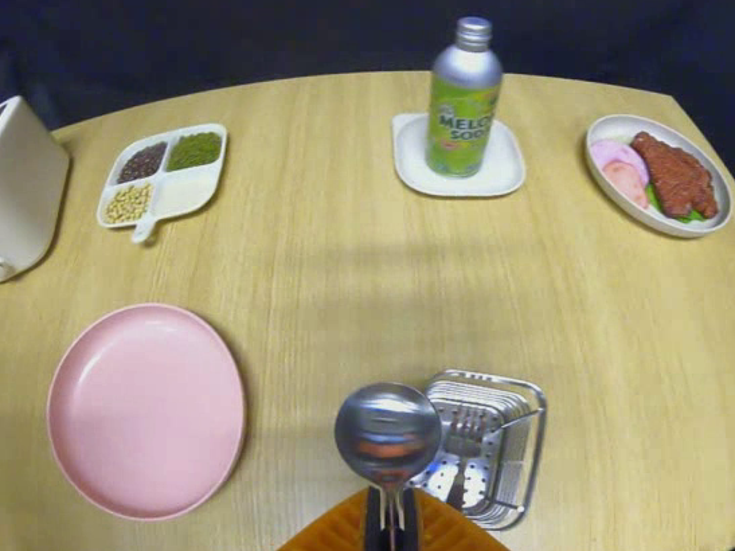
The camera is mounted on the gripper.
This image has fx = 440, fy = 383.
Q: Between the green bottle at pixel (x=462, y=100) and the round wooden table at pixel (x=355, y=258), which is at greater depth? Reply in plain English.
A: Given the green bottle at pixel (x=462, y=100) and the round wooden table at pixel (x=355, y=258), the farther one from the lens is the round wooden table.
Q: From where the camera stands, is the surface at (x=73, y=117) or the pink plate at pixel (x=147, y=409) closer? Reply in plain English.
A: Between the surface at (x=73, y=117) and the pink plate at pixel (x=147, y=409), the one closer to the camera is the pink plate at pixel (x=147, y=409).
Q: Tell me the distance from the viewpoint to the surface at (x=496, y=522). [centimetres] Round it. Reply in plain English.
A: The camera is separated from the surface at (x=496, y=522) by 26 cm.
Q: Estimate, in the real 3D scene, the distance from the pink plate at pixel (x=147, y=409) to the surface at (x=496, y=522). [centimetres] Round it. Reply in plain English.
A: The distance of the pink plate at pixel (x=147, y=409) from the surface at (x=496, y=522) is about 31 cm.
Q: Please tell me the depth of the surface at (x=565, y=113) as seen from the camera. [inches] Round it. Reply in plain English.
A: Seen from the camera, the surface at (x=565, y=113) lies at a depth of 20 in.
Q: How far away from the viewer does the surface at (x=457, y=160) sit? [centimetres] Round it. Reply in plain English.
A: The surface at (x=457, y=160) is at a depth of 41 cm.
